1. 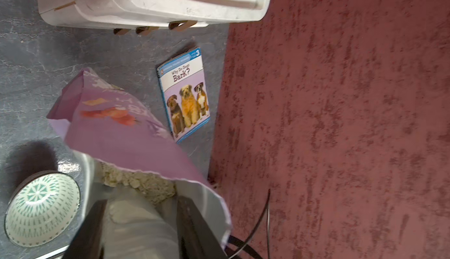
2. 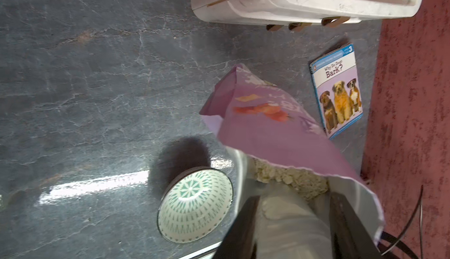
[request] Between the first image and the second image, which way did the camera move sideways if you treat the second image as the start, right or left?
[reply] Right
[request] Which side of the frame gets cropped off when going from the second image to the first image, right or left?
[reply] Left
